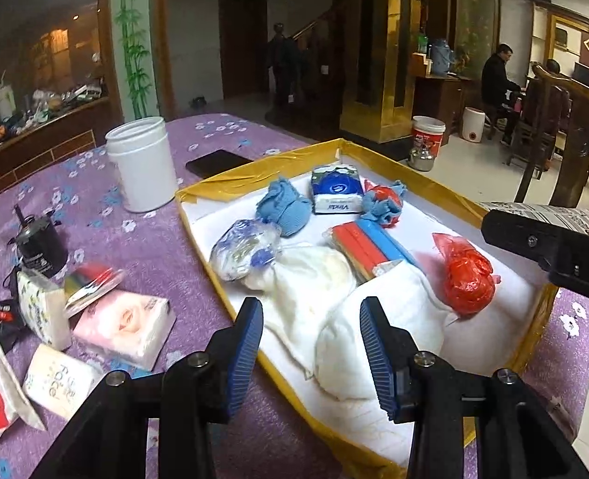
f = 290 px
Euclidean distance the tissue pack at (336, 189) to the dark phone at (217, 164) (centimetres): 20.2
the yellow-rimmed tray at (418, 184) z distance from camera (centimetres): 27.1
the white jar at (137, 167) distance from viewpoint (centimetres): 28.0
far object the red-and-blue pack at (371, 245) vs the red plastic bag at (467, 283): red-and-blue pack
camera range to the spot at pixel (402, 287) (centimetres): 16.5
